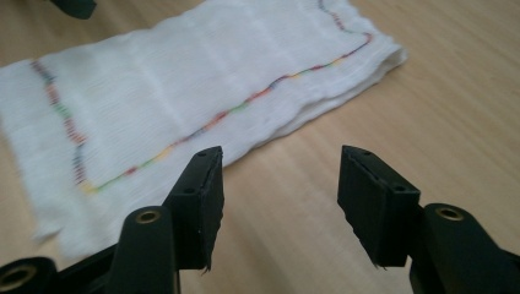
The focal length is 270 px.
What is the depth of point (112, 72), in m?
0.195
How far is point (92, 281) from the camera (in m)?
0.061
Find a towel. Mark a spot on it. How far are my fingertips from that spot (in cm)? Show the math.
Where the fingertips would meet: pixel (280, 162), depth ≈ 11.2 cm
Towel: pixel (221, 77), depth ≈ 20.2 cm
Forward = object depth − fingertip depth = 20.2 − 11.2 = 9.0 cm
Right of the fingertips ≈ -3.8 cm
Down from the fingertips ≈ -5.9 cm
Total distance = √(forward² + right² + down²) = √(9.0² + (-3.8)² + (-5.9)²) = 11.4 cm
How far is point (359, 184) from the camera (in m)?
0.080
